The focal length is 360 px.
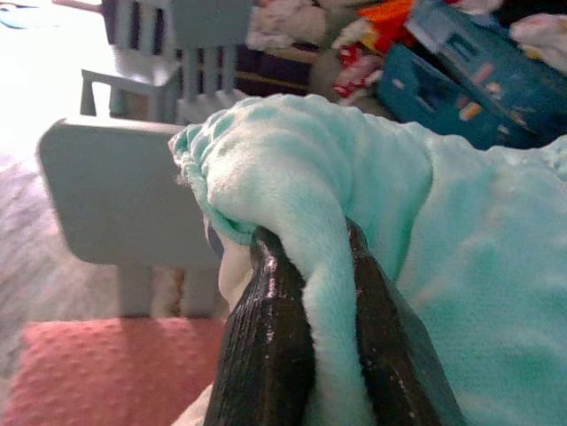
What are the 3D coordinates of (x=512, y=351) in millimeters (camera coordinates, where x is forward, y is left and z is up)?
(84, -53, -32)

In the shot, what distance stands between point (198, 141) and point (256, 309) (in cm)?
9.7

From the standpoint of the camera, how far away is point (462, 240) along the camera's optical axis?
110 mm

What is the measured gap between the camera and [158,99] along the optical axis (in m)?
1.302

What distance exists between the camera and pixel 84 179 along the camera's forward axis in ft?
1.295

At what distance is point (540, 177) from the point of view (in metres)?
0.141

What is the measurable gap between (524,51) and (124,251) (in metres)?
0.970

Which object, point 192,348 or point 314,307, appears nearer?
point 314,307

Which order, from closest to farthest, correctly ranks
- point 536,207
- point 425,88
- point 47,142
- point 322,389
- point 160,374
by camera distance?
point 322,389 → point 536,207 → point 47,142 → point 160,374 → point 425,88

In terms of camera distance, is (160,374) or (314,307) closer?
(314,307)

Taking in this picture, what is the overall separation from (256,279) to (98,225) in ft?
1.392

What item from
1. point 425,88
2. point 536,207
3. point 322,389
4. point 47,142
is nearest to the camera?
point 322,389

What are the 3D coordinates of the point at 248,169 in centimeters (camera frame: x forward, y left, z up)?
(8.6, 0.9, 1.1)

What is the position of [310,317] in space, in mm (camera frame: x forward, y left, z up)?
(60, -4, -17)

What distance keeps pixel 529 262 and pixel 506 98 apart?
0.847 metres

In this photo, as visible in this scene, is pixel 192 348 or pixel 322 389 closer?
pixel 322 389

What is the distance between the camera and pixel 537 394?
3.11 inches

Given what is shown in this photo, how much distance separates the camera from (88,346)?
18.61 inches

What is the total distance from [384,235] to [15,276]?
1.110m

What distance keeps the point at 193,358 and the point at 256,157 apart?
1.489ft

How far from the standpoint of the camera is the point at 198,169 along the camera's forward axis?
0.424 feet

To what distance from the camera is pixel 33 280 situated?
3.059ft

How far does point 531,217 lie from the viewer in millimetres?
118
